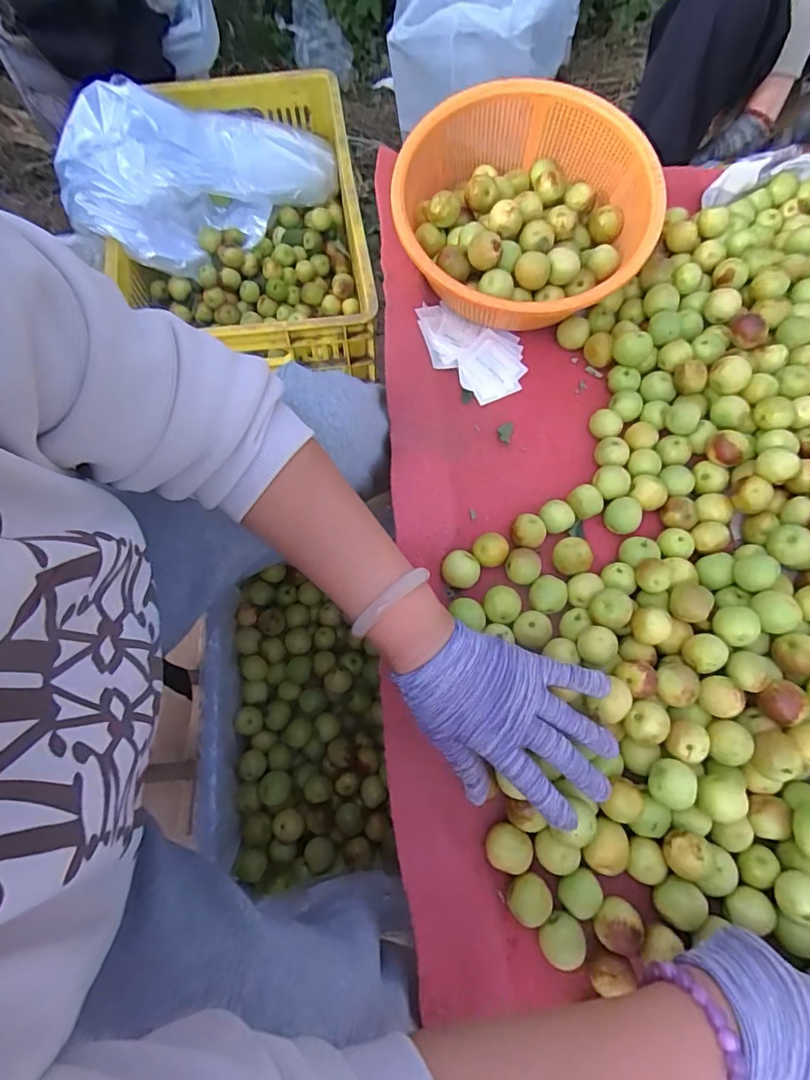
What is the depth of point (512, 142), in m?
0.507
